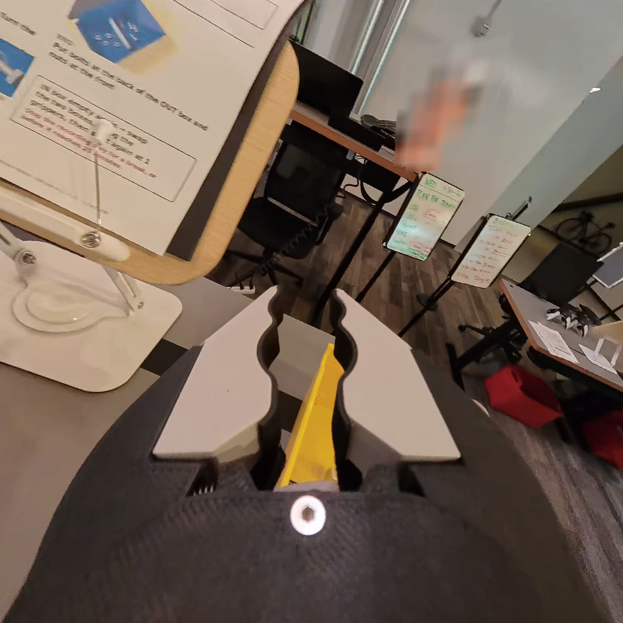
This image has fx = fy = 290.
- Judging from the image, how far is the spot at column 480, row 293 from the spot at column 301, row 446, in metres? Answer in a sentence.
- Taking depth into account, the spot at column 480, row 293 and the spot at column 301, row 446 are 4.18 m apart.
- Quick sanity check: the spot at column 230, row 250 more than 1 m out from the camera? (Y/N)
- Y
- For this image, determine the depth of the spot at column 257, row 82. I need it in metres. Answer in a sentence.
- The scene depth at the spot at column 257, row 82 is 0.24 m.
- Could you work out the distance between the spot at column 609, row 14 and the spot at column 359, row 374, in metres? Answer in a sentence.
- Taking depth into account, the spot at column 609, row 14 and the spot at column 359, row 374 are 4.91 m apart.
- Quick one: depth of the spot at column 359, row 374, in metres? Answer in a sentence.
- The estimated depth of the spot at column 359, row 374 from the camera is 0.08 m.
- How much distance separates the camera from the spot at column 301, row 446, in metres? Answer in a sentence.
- From where the picture was taken, the spot at column 301, row 446 is about 0.34 m away.
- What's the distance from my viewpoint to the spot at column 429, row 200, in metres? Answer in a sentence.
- The distance between the lens and the spot at column 429, row 200 is 1.20 m.
